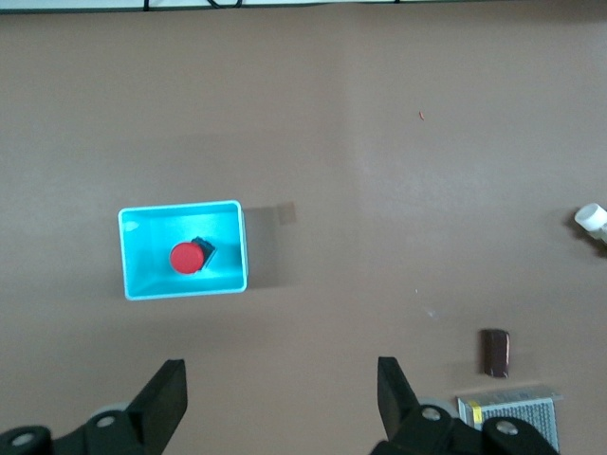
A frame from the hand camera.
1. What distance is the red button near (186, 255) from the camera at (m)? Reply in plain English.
The camera is separated from the red button near (186, 255) by 0.43 m.
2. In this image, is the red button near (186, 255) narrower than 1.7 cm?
No.
